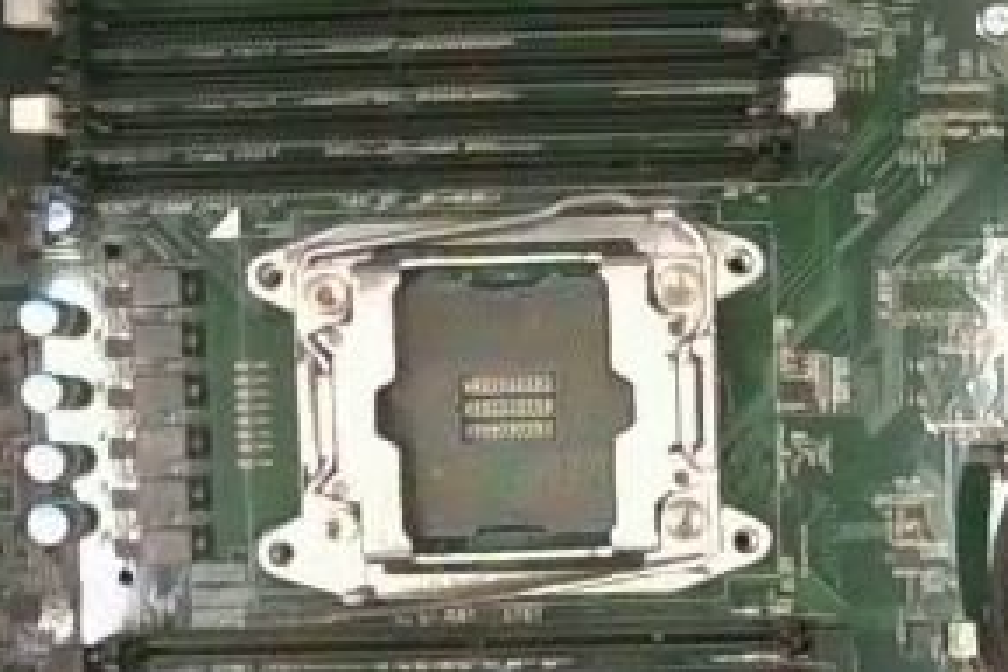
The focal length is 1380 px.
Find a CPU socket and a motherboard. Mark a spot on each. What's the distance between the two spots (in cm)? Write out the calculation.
CPU socket: at (498, 372), depth: about 27.6 cm
Motherboard: at (313, 460), depth: about 27.7 cm
Offset in the image plane: about 4.1 cm
Depth offset = 27.7 - 27.6 = 0.1 cm
Total distance = sqrt(offset in the image plane^2 + depth offset^2) = sqrt(4.1^2 + 0.1^2) = 4.1 cm
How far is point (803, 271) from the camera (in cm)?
27.7
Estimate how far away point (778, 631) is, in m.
0.278
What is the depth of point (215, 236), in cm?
27.8
